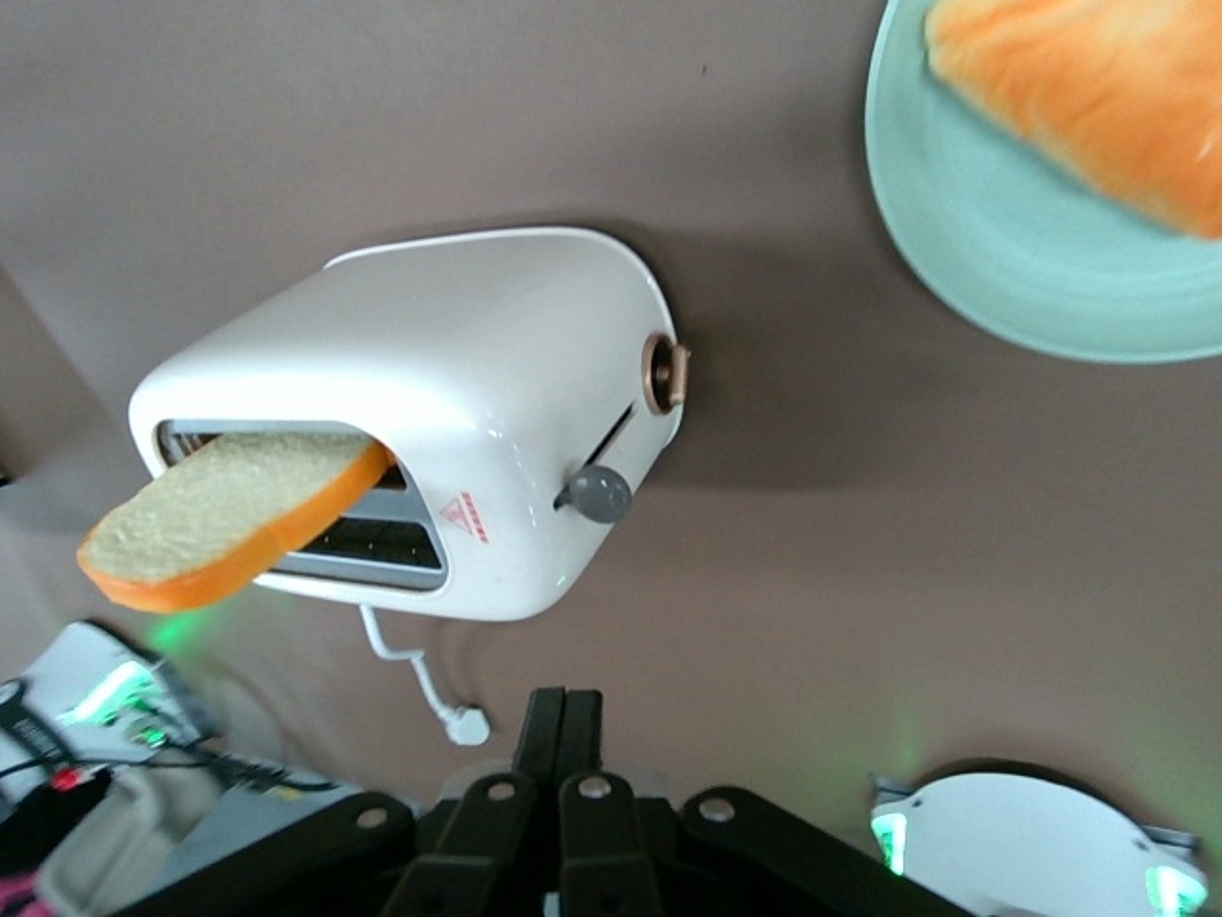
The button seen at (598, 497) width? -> ~0.9 inches
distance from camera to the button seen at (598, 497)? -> ~10.6 inches
